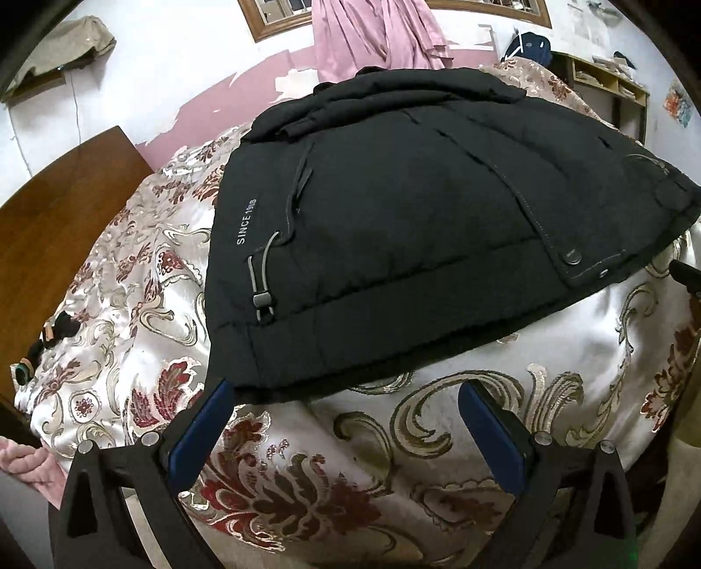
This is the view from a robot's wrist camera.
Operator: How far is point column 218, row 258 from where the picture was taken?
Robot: Along the camera's viewing axis, point column 218, row 258 is 7.3 inches out.
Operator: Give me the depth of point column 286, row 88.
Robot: From where the picture was taken, point column 286, row 88 is about 39.9 inches away.
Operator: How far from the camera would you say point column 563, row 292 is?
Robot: The distance from the camera to point column 563, row 292 is 4.4 inches.
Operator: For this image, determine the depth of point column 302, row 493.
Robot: The camera sees point column 302, row 493 at a depth of 4.7 inches.
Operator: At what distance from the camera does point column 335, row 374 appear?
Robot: The depth of point column 335, row 374 is 5.3 inches.
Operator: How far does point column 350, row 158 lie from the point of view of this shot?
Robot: The photo places point column 350, row 158 at a depth of 8.2 inches.
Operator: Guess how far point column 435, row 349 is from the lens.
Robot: The distance from the camera to point column 435, row 349 is 5.1 inches.
